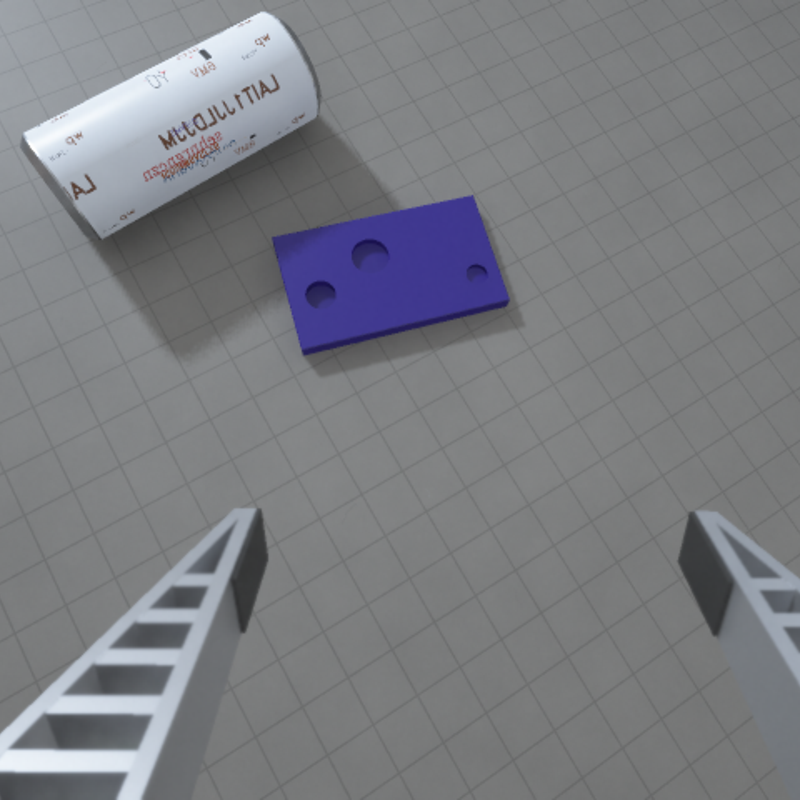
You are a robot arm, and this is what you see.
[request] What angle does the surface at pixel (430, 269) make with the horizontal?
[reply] 0°
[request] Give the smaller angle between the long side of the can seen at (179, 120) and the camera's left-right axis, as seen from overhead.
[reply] 37°
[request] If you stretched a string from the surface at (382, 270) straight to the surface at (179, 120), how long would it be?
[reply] 0.113 metres
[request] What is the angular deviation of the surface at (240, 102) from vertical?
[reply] 44°
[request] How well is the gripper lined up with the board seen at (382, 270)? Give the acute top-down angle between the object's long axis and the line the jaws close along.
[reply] 17°
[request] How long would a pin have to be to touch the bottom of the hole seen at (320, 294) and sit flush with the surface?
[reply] 0.005 metres
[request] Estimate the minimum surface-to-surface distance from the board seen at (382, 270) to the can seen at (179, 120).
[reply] 0.041 metres
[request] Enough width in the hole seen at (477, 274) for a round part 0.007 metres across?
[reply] yes
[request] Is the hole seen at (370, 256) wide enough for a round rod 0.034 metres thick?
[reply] no
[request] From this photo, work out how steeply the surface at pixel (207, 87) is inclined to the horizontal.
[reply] 20°
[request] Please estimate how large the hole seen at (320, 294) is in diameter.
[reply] 0.015 metres
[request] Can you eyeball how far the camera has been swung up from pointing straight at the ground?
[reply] 16°
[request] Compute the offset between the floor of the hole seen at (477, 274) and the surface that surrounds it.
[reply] 0.003 metres
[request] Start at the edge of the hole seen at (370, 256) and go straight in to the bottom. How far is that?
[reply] 0.004 metres
